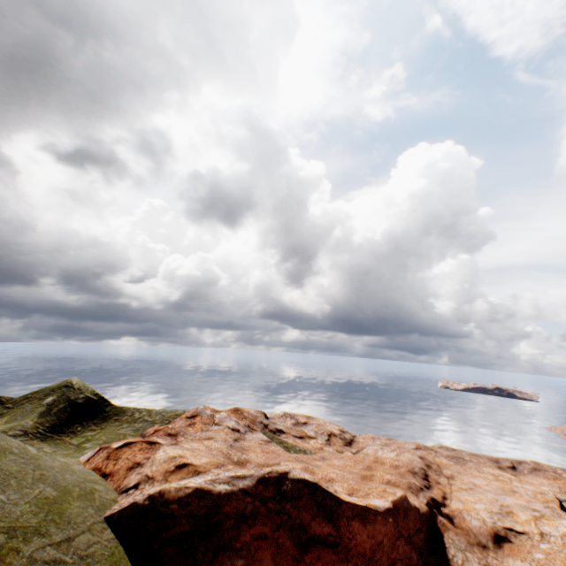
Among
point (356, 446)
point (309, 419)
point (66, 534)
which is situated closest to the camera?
point (66, 534)

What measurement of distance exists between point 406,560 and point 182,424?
20.4 meters

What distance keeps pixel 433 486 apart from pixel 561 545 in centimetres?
966

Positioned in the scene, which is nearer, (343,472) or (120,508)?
(120,508)

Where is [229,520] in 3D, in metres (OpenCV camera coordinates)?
(-2.82, 12.53, 14.93)

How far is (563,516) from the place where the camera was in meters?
29.3

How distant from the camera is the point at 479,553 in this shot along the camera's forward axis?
2323 centimetres

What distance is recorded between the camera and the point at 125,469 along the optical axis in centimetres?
1727

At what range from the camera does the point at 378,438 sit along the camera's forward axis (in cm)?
4709

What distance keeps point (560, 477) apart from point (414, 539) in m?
40.1

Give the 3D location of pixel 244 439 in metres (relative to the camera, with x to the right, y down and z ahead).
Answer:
(-3.51, 14.25, 25.84)

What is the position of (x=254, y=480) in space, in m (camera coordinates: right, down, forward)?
(-1.67, 11.47, 16.42)

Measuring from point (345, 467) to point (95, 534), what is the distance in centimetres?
2483

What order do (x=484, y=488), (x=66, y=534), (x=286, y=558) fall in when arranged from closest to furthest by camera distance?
(x=66, y=534), (x=286, y=558), (x=484, y=488)

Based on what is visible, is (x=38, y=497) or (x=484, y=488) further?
(x=484, y=488)

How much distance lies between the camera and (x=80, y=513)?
12594 mm

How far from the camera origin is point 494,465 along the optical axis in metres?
42.2

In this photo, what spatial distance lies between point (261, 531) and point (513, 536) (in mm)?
25744

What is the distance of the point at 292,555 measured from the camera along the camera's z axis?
15.1m

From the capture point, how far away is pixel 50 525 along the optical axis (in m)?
11.2

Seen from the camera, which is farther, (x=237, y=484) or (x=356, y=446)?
(x=356, y=446)

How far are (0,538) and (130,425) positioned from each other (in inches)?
833

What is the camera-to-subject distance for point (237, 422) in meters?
29.0
